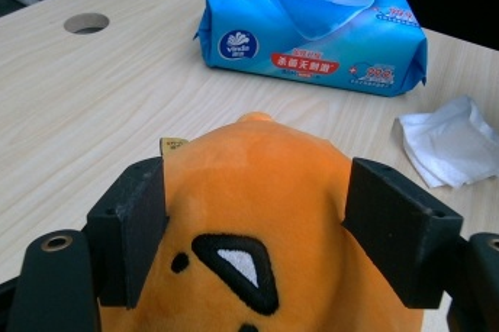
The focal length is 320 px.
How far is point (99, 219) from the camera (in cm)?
6.5
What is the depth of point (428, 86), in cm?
31.5
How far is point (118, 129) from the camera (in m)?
0.26
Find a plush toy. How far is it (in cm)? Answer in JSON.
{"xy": [269, 234], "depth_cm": 9.3}
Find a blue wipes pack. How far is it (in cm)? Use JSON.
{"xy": [334, 35], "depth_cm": 26.5}
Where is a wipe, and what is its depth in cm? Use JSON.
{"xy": [459, 152], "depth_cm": 23.4}
